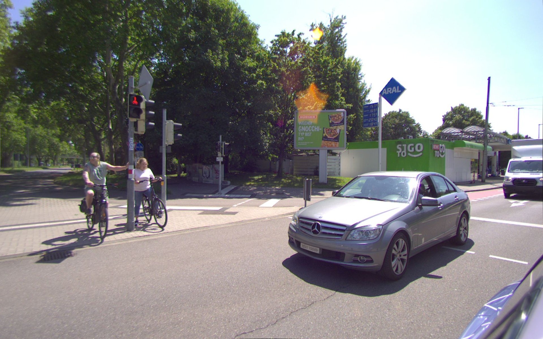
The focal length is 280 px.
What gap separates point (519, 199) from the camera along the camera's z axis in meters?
14.1

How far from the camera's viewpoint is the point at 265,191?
1737 centimetres

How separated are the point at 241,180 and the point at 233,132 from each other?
4.45m

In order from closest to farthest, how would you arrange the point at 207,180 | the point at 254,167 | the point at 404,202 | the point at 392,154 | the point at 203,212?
1. the point at 404,202
2. the point at 203,212
3. the point at 207,180
4. the point at 392,154
5. the point at 254,167

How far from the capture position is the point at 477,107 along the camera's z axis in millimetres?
66427

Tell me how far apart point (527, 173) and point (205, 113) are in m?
19.1

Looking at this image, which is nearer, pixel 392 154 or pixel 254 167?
pixel 392 154

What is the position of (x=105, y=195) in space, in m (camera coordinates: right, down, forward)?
(-3.83, 0.66, 6.63)

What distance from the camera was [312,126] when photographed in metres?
21.0

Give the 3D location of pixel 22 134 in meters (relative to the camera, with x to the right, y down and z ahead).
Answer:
(-50.12, -6.24, 57.25)

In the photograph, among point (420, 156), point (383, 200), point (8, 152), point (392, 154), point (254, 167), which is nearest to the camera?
point (383, 200)

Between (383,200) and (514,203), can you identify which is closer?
(383,200)

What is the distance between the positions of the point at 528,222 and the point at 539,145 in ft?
40.0

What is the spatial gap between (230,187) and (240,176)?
6.14 m

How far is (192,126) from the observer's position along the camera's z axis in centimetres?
1971

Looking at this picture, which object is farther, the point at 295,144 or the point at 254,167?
the point at 254,167

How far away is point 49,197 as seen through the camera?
13.6m

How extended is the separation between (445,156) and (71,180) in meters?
31.9

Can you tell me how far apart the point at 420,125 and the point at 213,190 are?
2701 inches

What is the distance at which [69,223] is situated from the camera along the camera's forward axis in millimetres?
7463

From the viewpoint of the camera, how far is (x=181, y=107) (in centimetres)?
1961

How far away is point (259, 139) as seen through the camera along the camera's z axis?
19.0 metres

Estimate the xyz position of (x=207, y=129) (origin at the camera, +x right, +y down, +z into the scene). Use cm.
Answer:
(-415, -247, 1939)
